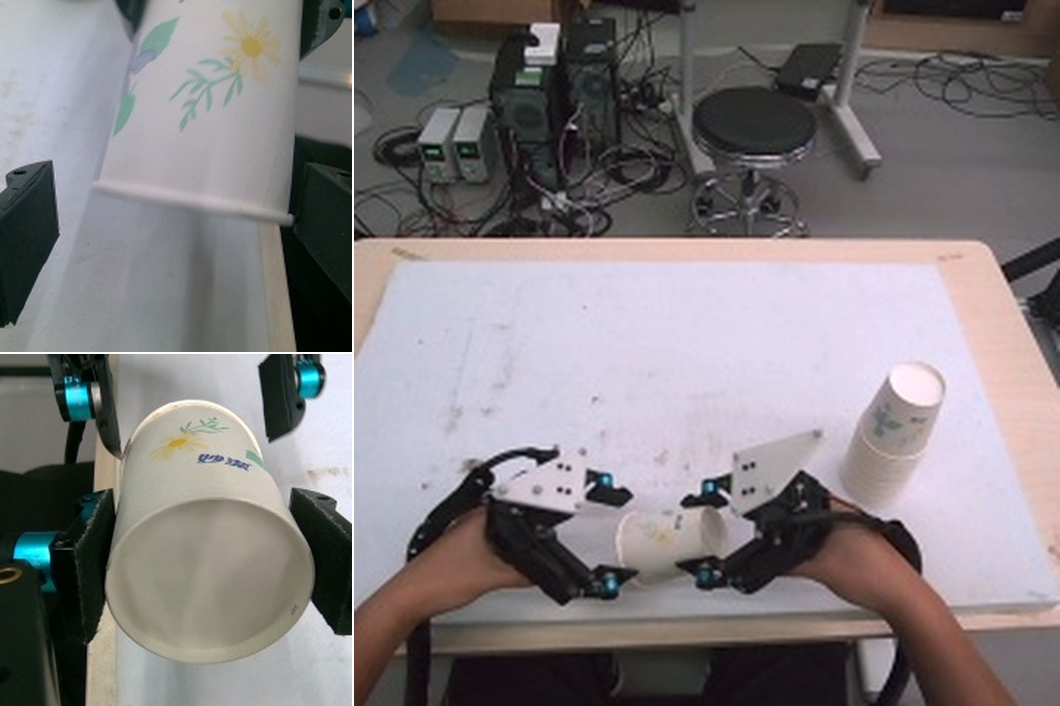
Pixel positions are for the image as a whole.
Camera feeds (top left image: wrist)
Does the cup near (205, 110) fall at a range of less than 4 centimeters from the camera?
no
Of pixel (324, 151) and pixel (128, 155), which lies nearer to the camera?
pixel (128, 155)
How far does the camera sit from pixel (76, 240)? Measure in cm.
16.2 centimeters
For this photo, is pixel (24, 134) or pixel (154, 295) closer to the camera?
pixel (154, 295)
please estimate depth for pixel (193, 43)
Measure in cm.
9.3 centimeters
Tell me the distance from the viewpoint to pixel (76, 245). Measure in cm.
16.0 centimeters
